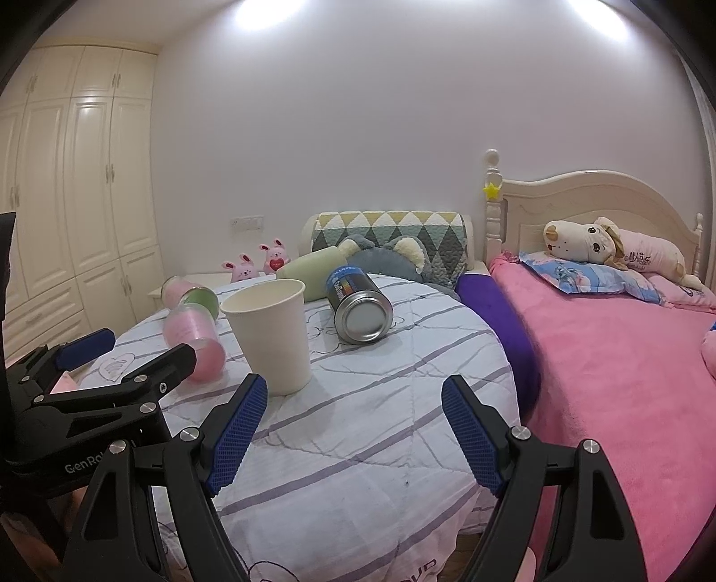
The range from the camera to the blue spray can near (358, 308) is 28.5 centimetres.
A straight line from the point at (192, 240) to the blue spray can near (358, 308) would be 178.2 centimetres long.
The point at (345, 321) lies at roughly 28.8 centimetres from the camera.
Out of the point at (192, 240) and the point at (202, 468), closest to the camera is the point at (202, 468).
